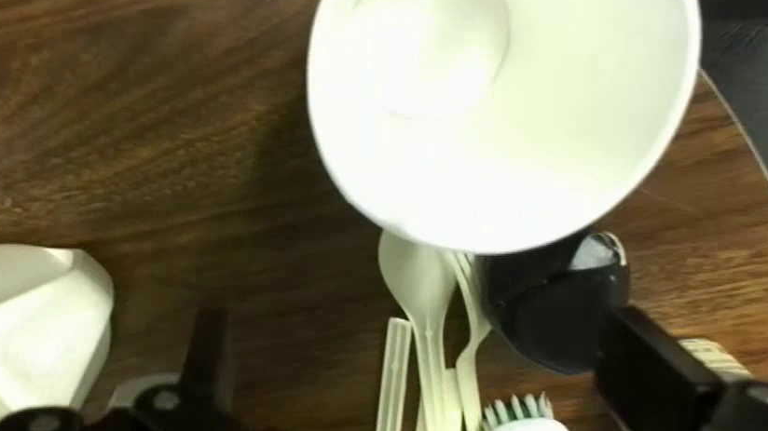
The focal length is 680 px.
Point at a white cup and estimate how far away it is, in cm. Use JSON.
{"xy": [505, 76], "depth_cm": 25.6}
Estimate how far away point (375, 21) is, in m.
0.26
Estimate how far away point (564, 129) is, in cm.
20.4
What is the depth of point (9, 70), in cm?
27.2
